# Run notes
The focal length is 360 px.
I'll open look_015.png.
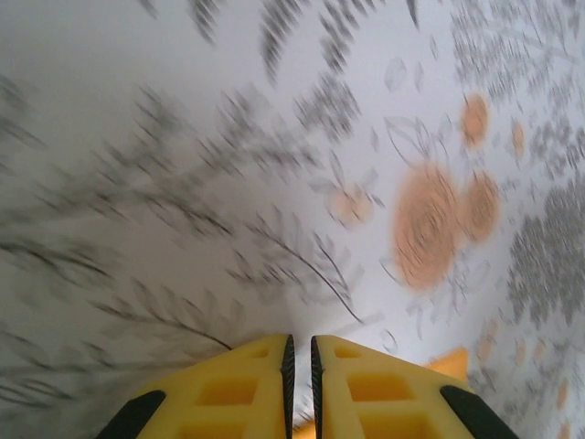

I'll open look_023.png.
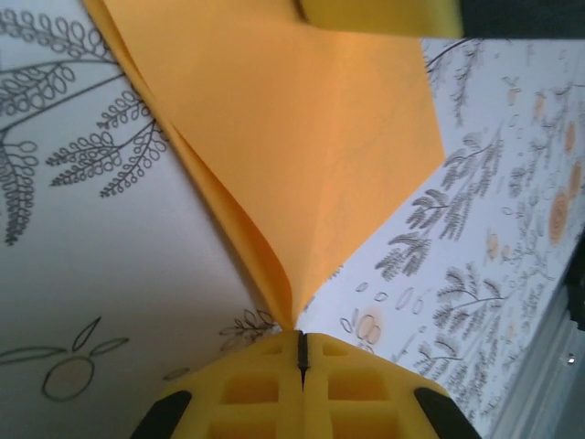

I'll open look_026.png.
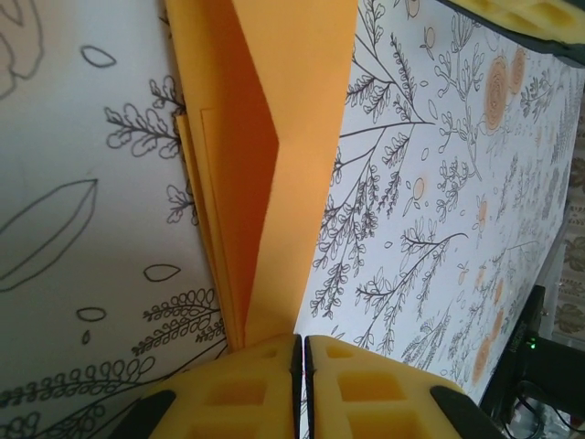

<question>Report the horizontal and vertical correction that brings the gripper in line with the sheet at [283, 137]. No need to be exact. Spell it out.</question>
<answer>zero centimetres left / six centimetres up</answer>
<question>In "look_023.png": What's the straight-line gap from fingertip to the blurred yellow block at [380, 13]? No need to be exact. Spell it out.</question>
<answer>eight centimetres</answer>
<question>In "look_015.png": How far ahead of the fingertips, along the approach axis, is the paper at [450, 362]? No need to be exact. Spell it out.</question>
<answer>four centimetres</answer>
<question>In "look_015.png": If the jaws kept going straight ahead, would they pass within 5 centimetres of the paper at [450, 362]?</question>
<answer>no</answer>
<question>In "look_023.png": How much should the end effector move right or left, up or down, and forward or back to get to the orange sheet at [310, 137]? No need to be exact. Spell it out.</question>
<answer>zero centimetres right / five centimetres up / three centimetres forward</answer>
